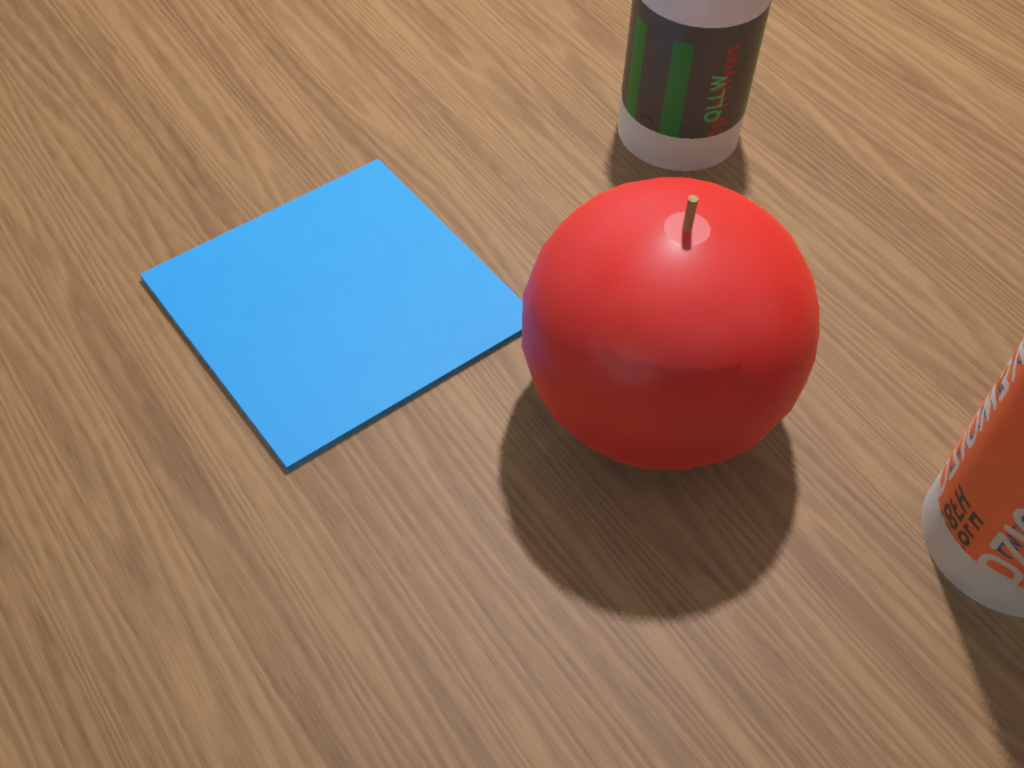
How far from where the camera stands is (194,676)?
0.927ft

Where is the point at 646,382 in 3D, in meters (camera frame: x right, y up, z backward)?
(0.033, 0.000, -0.271)

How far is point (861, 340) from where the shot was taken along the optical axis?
0.353 meters

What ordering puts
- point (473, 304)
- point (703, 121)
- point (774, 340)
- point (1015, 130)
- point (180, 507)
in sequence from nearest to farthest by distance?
point (774, 340) < point (180, 507) < point (473, 304) < point (703, 121) < point (1015, 130)

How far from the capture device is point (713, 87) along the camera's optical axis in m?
0.369

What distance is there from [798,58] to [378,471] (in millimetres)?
247

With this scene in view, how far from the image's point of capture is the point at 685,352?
267 millimetres

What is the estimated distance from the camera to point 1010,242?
0.380 m

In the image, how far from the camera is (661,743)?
0.900 feet

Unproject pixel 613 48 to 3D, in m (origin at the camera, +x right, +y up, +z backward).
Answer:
(0.040, 0.133, -0.440)

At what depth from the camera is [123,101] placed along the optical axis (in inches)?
16.34

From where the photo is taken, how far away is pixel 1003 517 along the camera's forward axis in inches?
10.73

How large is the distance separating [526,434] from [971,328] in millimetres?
150

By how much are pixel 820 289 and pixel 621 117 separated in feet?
0.320

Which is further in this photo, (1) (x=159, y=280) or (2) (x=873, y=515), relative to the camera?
(1) (x=159, y=280)

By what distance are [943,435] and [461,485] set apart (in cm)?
14.5

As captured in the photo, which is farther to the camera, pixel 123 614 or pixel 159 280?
pixel 159 280

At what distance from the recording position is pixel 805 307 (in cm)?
28.1

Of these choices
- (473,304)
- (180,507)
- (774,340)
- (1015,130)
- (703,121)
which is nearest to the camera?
(774,340)

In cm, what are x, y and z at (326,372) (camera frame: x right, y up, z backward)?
(-5.7, 0.4, -33.8)

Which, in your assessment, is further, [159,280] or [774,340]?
[159,280]

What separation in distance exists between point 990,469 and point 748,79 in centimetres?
16.8
